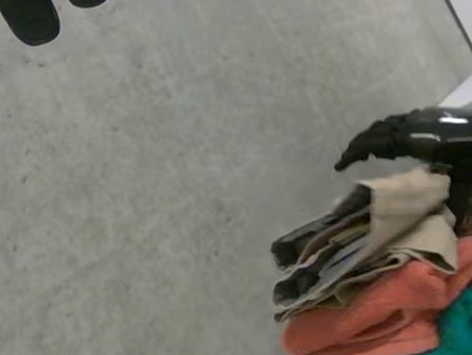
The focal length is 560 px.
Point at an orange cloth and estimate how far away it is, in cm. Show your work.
Pixel: (390, 320)
Endpoints: (388, 274), (423, 351)
Size in pixels = √((423 - 388)² + (351 - 274)²) = 85 px
True size ≈ 7.5 cm
Distance = focal length × true size / size in pixels = 560 × 7.5 / 85 = 49.4 cm
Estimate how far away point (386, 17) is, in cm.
191.3
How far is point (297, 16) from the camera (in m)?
1.45
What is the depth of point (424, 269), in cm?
49.0
